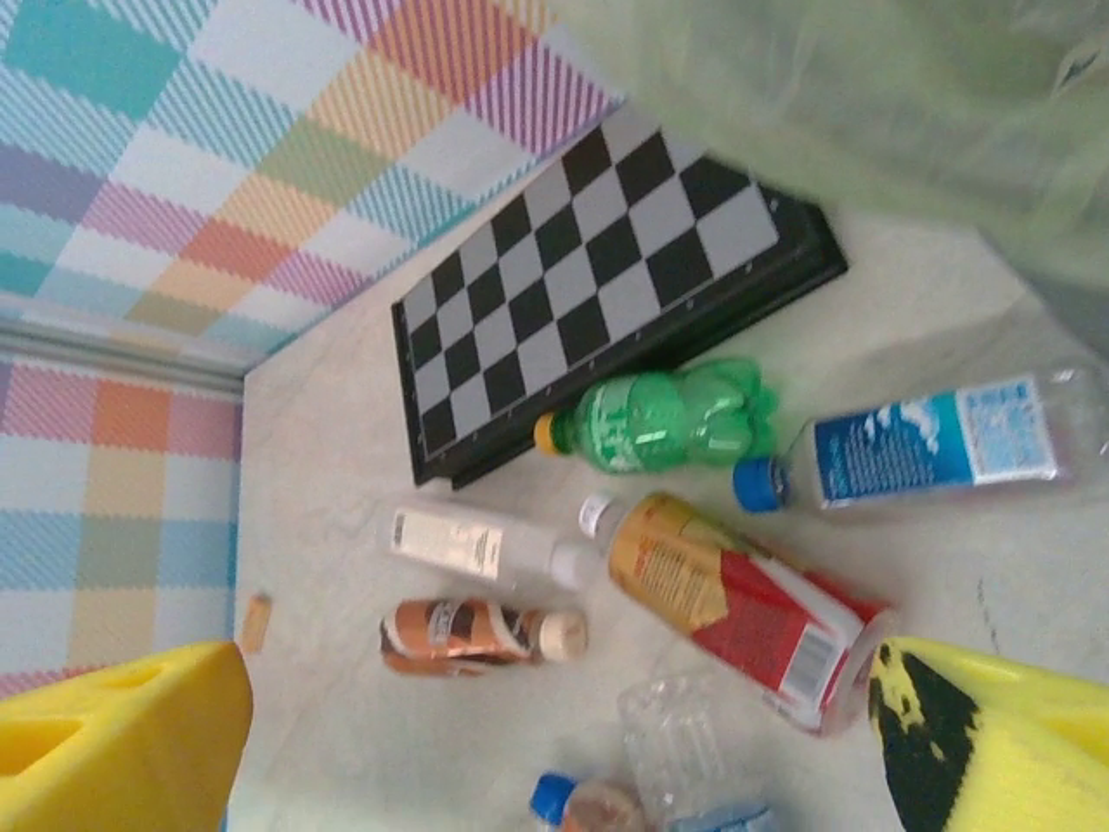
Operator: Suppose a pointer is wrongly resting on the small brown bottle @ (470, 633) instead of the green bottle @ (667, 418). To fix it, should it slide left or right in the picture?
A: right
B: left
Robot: A
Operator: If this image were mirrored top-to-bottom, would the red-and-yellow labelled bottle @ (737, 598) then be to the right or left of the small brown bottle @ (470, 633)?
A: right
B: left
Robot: A
